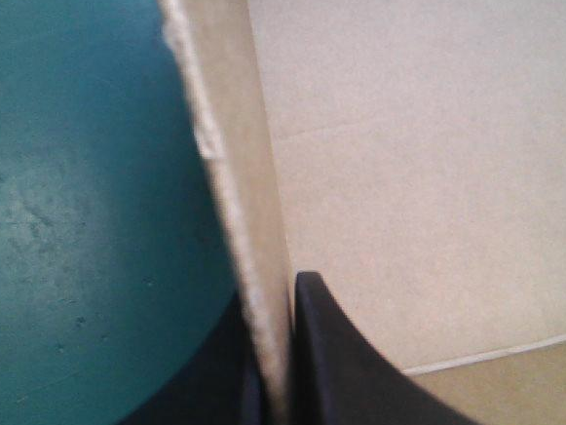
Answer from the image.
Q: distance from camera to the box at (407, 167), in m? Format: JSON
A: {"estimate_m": 0.178}
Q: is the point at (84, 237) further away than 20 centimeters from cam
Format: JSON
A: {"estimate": false}
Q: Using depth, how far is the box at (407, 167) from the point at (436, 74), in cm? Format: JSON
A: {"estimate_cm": 3.4}
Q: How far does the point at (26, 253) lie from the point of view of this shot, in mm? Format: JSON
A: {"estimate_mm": 173}
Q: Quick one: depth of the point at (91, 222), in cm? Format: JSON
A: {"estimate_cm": 17.2}
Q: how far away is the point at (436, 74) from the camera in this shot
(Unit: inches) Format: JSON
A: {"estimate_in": 6.7}
